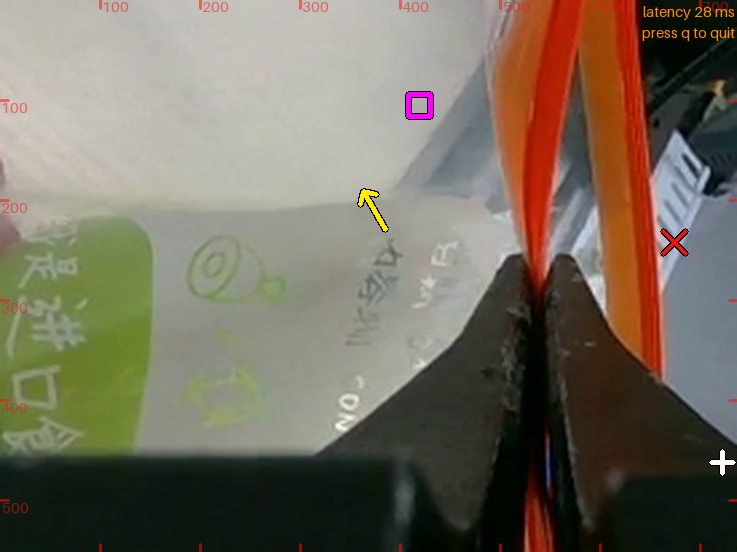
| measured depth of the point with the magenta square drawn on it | 15.8in |
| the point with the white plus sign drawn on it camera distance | 3.1in |
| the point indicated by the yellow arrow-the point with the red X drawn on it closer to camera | the point indicated by the yellow arrow |
